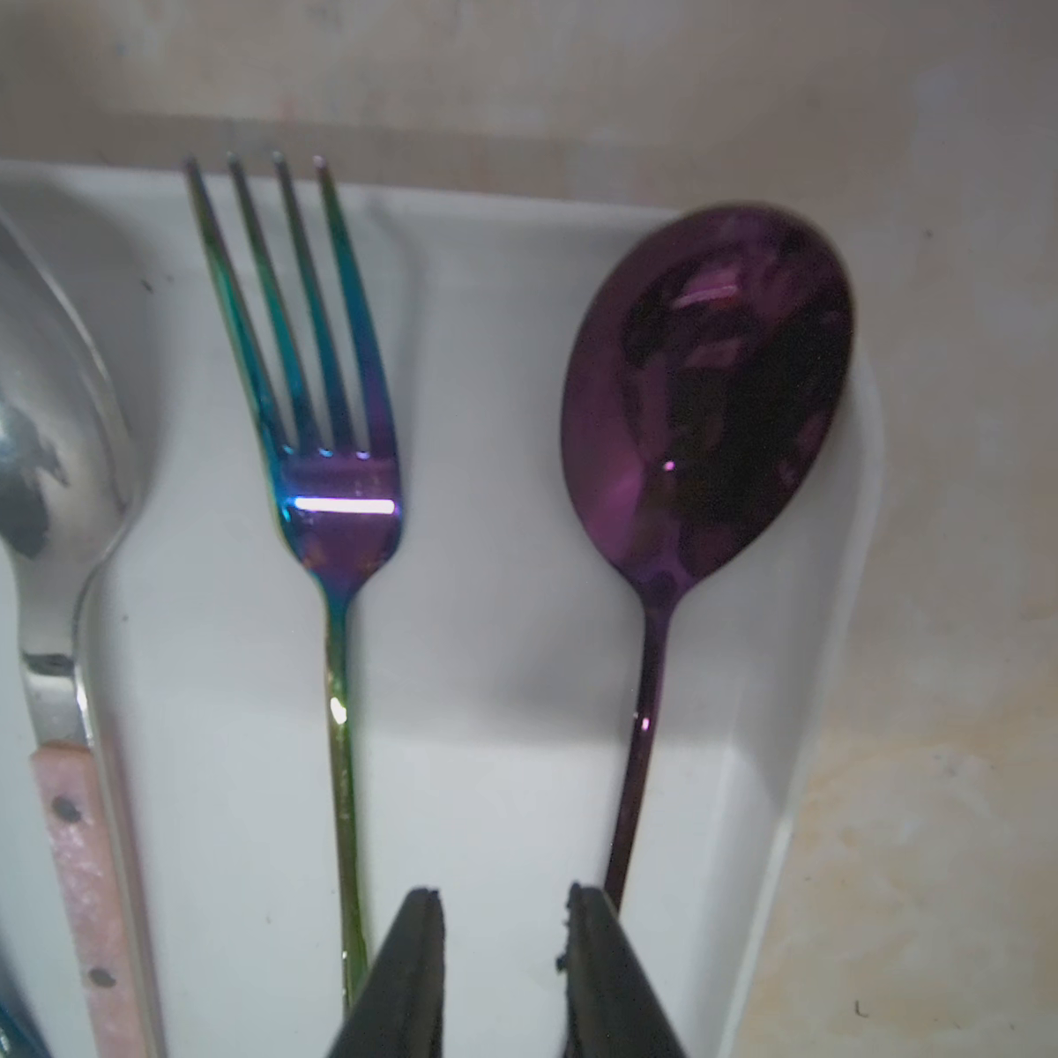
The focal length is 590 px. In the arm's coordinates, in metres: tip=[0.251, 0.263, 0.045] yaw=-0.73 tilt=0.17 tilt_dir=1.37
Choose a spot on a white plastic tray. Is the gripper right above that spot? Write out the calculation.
White plastic tray: pixel (835, 659)
Going straight down, the gripper lands at: (553, 771)
Offset right in the picture ≈ 0.051 m
Offset up in the picture ≈ 0.026 m
Picture right, in the arm's axes = (cos(yaw), sin(yaw)) = (cos(-0.73), sin(-0.73)) = (0.745, -0.667)
Picture up, in the arm's axes = (-sin(yaw), cos(yaw)) = (0.667, 0.745)
Move = offset right × picture right + offset up × picture up = 0.051 × (0.745, -0.667) + 0.026 × (0.667, 0.745) = (0.055, -0.015) m
Goal = tip + move = (0.251, 0.263) + (0.055, -0.015) = (0.306, 0.248) m
Distance to move = √(0.055² + (-0.015)²) = 0.057 m
Lined up (within 0.02 m)? 0.057 ≥ 0.02, so no
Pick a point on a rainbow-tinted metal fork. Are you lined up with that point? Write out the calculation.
Rainbow-tinted metal fork: pixel (333, 511)
Going straight down, the gripper lands at: (553, 771)
Offset right in the picture ≈ -0.038 m
Offset up in the picture ≈ 0.051 m
Picture right, in the arm's axes = (cos(yaw), sin(yaw)) = (cos(-0.73), sin(-0.73)) = (0.745, -0.667)
Picture up, in the arm's axes = (-sin(yaw), cos(yaw)) = (0.667, 0.745)
Move = offset right × picture right + offset up × picture up = -0.038 × (0.745, -0.667) + 0.051 × (0.667, 0.745) = (0.006, 0.063) m
Goal = tip + move = (0.251, 0.263) + (0.006, 0.063) = (0.257, 0.326) m
Distance to move = √(0.006² + 0.063²) = 0.063 m
Lined up (within 0.02 m)? 0.063 ≥ 0.02, so no
